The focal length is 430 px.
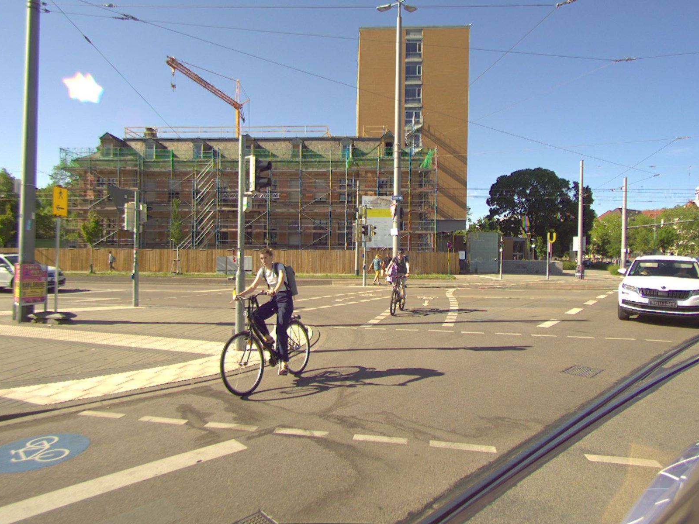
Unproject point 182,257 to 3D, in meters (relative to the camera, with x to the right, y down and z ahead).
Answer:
(-15.11, -0.38, 38.46)

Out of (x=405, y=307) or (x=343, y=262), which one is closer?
(x=405, y=307)

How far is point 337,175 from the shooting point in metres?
44.4

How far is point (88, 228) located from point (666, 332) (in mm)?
37164

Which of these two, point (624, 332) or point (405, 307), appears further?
point (405, 307)

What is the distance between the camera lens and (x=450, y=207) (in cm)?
7130

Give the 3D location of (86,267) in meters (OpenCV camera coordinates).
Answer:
(-24.22, 0.51, 38.62)

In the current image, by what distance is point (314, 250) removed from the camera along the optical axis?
38.5m

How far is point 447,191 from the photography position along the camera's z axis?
234ft

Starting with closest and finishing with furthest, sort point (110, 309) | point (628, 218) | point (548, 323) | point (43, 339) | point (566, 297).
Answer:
point (43, 339) < point (548, 323) < point (110, 309) < point (566, 297) < point (628, 218)

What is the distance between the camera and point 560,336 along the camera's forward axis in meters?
8.87

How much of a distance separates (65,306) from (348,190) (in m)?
33.6

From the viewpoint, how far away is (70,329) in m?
8.24

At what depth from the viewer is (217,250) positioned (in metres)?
38.4

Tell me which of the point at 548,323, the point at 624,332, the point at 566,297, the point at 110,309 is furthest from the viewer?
the point at 566,297

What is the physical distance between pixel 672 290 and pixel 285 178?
3778 cm

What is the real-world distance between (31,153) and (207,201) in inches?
1430

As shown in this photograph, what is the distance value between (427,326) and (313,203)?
35460 mm

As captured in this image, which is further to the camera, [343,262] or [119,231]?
[119,231]

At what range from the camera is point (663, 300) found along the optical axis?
10571 mm

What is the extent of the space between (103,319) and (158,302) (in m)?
4.68

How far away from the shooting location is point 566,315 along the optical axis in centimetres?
1168

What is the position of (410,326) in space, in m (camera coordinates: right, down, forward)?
(1.38, 1.41, 9.95)
